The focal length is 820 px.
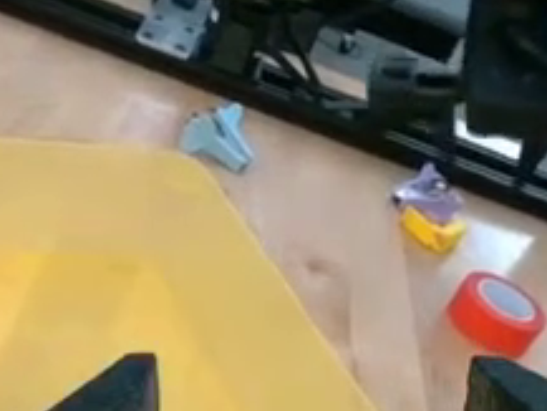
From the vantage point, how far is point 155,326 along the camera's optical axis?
441 millimetres

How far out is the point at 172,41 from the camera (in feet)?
2.42

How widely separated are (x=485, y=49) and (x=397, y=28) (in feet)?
1.67

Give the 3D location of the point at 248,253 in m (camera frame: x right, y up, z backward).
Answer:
(-0.014, -0.025, -0.422)

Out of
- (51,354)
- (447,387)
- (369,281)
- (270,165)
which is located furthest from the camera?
(270,165)

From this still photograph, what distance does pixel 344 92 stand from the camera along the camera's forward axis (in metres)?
0.80

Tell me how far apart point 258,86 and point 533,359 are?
333 millimetres

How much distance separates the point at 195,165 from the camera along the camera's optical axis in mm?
464

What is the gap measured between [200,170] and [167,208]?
31 millimetres

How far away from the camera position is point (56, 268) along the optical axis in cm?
44.9

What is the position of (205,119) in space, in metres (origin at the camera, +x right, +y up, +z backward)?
(-0.054, 0.066, -0.639)

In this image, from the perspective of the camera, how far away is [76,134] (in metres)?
0.58

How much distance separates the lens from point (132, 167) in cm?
45.4

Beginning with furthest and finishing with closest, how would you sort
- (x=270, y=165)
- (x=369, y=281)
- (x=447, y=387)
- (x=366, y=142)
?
1. (x=366, y=142)
2. (x=270, y=165)
3. (x=369, y=281)
4. (x=447, y=387)

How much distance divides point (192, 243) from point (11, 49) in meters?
0.29

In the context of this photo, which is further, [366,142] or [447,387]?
[366,142]

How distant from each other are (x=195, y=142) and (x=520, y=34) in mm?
245

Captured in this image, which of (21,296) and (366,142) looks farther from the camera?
(366,142)

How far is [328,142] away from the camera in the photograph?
2.409 ft

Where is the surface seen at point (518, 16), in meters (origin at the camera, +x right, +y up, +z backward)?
(0.152, 0.118, -0.524)

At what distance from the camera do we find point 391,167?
74.2 cm

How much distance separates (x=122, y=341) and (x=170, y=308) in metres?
0.04

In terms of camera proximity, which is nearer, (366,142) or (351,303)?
(351,303)
